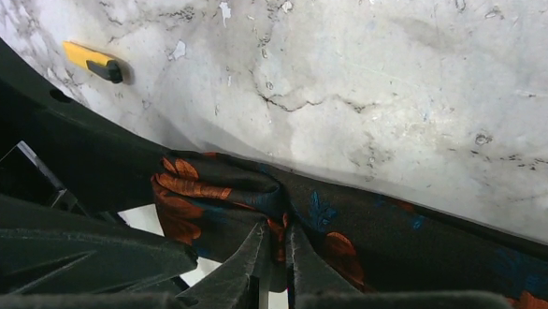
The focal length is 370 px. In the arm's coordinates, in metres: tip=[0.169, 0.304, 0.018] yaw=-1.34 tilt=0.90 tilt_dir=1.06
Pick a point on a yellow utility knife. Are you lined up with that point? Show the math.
Yellow utility knife: pixel (104, 66)
Where the gripper would land if lowered vertically: (283, 231)
Error right in the image ≈ -0.143 m
Error up in the image ≈ 0.066 m
Image right, in the arm's axes = (cos(yaw), sin(yaw)) = (cos(-1.34), sin(-1.34)) = (0.229, -0.973)
Image up, in the arm's axes = (-sin(yaw), cos(yaw)) = (0.973, 0.229)
Move = error right · image right + error up · image up = -0.143 · (0.229, -0.973) + 0.066 · (0.973, 0.229) = (0.031, 0.154) m
Target = tip + move = (0.169, 0.304) + (0.031, 0.154) = (0.200, 0.458) m
Length of the move = √(0.031² + 0.154²) = 0.157 m
Lined up (within 0.02 m)? 0.157 ≥ 0.02, so no
